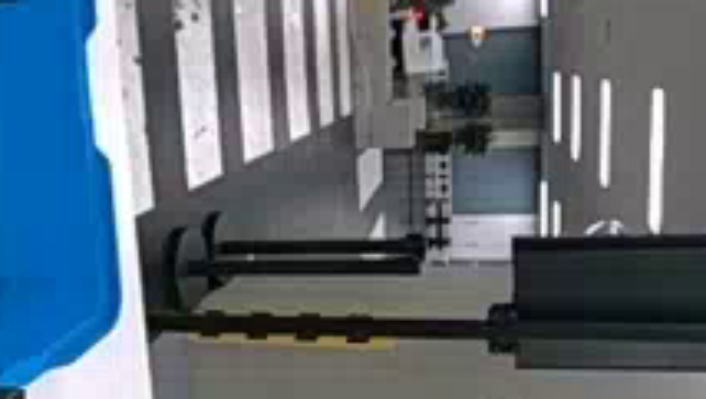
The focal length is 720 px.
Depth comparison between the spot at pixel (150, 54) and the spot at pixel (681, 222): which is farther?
the spot at pixel (681, 222)
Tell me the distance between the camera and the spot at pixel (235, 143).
approximately 330 cm
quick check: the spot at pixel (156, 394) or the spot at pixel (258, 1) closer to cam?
the spot at pixel (156, 394)
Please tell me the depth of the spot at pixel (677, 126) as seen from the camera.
approximately 577 cm
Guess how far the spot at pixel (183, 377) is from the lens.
approximately 263 cm
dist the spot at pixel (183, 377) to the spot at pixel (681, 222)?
approximately 437 cm
